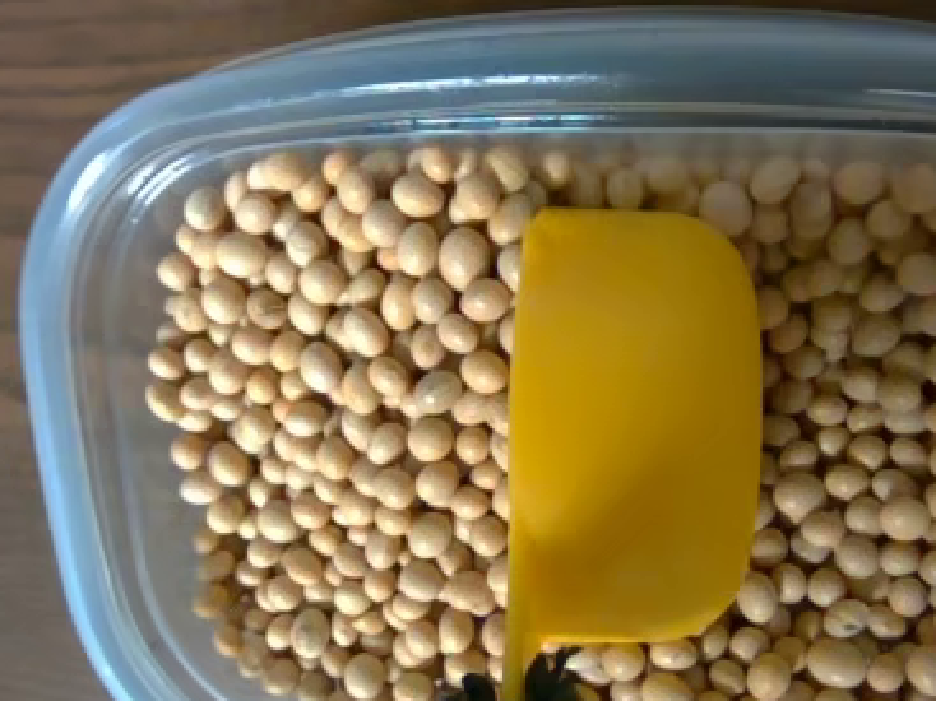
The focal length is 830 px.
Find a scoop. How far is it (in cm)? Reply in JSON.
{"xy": [633, 483], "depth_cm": 10.0}
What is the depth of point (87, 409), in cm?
13.1
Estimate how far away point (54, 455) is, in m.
0.130
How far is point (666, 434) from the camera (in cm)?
10.1
